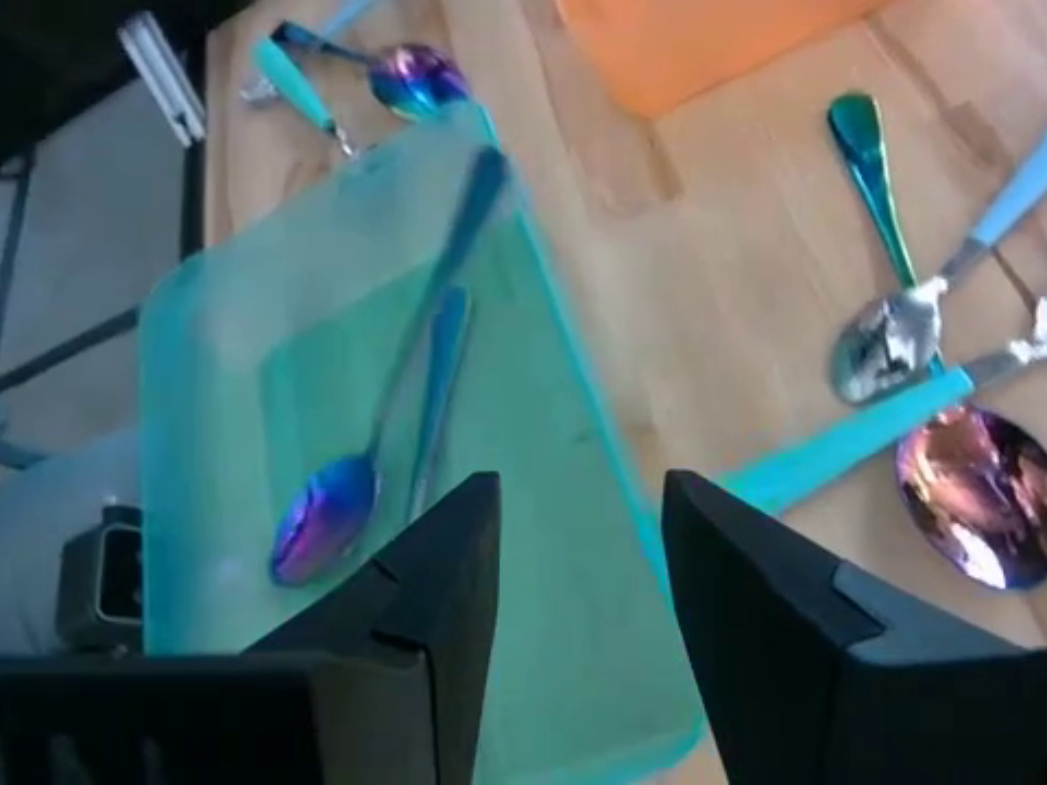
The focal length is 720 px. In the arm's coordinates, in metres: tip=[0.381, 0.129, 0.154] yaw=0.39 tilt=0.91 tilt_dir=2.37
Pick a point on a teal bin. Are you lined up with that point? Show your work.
Teal bin: pixel (275, 317)
Where the gripper would land if it went straight down: (779, 632)
Gap right in the image ≈ -0.220 m
Gap up in the image ≈ 0.162 m
Image right, in the arm's axes = (cos(yaw), sin(yaw)) = (cos(0.39), sin(0.39)) = (0.925, 0.380)
Image up, in the arm's axes = (-sin(yaw), cos(yaw)) = (-0.380, 0.925)
Move = gap right · image right + gap up · image up = -0.220 · (0.925, 0.380) + 0.162 · (-0.380, 0.925) = (-0.265, 0.066) m
Goal = tip + move = (0.381, 0.129) + (-0.265, 0.066) = (0.116, 0.195) m
Distance to move = √((-0.265)² + 0.066²) = 0.273 m
Lined up (within 0.02 m)? 0.273 ≥ 0.02, so no
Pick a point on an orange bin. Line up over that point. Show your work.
Orange bin: pixel (668, 46)
Where the gripper would land if it went straight down: (779, 632)
Gap right in the image ≈ -0.004 m
Gap up in the image ≈ 0.227 m
Image right, in the arm's axes = (cos(yaw), sin(yaw)) = (cos(0.39), sin(0.39)) = (0.925, 0.380)
Image up, in the arm's axes = (-sin(yaw), cos(yaw)) = (-0.380, 0.925)
Move = gap right · image right + gap up · image up = -0.004 · (0.925, 0.380) + 0.227 · (-0.380, 0.925) = (-0.090, 0.208) m
Goal = tip + move = (0.381, 0.129) + (-0.090, 0.208) = (0.291, 0.337) m
Distance to move = √((-0.090)² + 0.208²) = 0.227 m
Lined up before moving (within 0.02 m)? 0.227 ≥ 0.02, so no
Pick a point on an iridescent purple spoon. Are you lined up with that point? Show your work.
Iridescent purple spoon: pixel (328, 513)
Where the gripper would land if it went straight down: (779, 632)
Gap right in the image ≈ -0.168 m
Gap up in the image ≈ 0.053 m
Image right, in the arm's axes = (cos(yaw), sin(yaw)) = (cos(0.39), sin(0.39)) = (0.925, 0.380)
Image up, in the arm's axes = (-sin(yaw), cos(yaw)) = (-0.380, 0.925)
Move = gap right · image right + gap up · image up = -0.168 · (0.925, 0.380) + 0.053 · (-0.380, 0.925) = (-0.176, -0.015) m
Goal = tip + move = (0.381, 0.129) + (-0.176, -0.015) = (0.205, 0.114) m
Distance to move = √((-0.176)² + (-0.015)²) = 0.177 m
Lined up (within 0.02 m)? 0.177 ≥ 0.02, so no
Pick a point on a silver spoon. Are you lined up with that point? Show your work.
Silver spoon: pixel (891, 336)
Where the gripper would land if it went straight down: (779, 632)
Gap right in the image ≈ 0.052 m
Gap up in the image ≈ 0.094 m
Image right, in the arm's axes = (cos(yaw), sin(yaw)) = (cos(0.39), sin(0.39)) = (0.925, 0.380)
Image up, in the arm's axes = (-sin(yaw), cos(yaw)) = (-0.380, 0.925)
Move = gap right · image right + gap up · image up = 0.052 · (0.925, 0.380) + 0.094 · (-0.380, 0.925) = (0.012, 0.107) m
Goal = tip + move = (0.381, 0.129) + (0.012, 0.107) = (0.393, 0.236) m
Distance to move = √(0.012² + 0.107²) = 0.108 m
Lined up (within 0.02 m)? 0.108 ≥ 0.02, so no
